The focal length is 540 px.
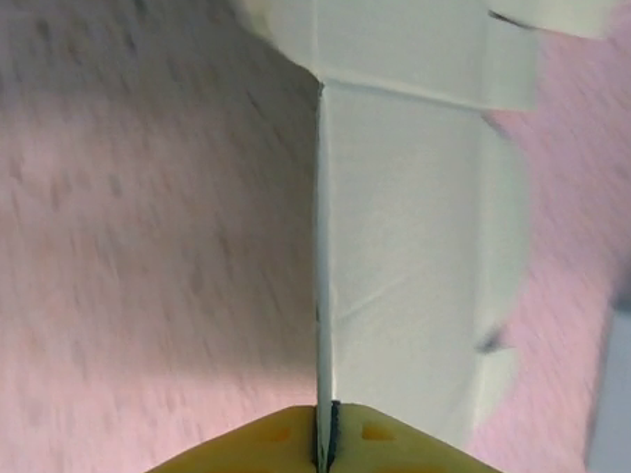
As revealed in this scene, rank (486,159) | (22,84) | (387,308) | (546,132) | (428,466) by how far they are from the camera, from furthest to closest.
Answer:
(546,132)
(486,159)
(387,308)
(22,84)
(428,466)

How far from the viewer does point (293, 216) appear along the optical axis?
18.9 cm

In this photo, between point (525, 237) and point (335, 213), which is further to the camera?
point (525, 237)

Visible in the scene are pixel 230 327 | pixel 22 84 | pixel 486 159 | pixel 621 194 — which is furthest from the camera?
pixel 621 194

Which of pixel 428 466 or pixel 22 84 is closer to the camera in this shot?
pixel 428 466

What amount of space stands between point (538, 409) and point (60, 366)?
0.248 m

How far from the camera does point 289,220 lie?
189 mm

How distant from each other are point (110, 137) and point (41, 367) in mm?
68

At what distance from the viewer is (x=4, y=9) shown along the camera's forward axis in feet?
0.439

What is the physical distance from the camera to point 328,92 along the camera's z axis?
179 millimetres

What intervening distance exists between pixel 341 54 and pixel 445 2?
0.183 ft

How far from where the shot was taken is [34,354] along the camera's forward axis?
0.150 m

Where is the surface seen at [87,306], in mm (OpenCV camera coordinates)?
(-66, 20, 156)

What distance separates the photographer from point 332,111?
180 millimetres

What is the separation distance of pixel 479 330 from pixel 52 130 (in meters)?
0.197

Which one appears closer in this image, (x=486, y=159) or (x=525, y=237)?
(x=486, y=159)

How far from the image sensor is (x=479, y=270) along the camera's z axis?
0.245m

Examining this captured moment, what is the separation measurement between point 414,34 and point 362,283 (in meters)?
0.092

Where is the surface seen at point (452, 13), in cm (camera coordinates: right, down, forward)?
(5.3, -8.6, 20.8)

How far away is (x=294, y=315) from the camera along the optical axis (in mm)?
196

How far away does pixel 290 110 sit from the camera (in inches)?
7.18

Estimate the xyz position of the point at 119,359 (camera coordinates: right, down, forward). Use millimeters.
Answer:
(-59, 37, 164)

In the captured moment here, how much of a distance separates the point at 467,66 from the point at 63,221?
6.35 inches
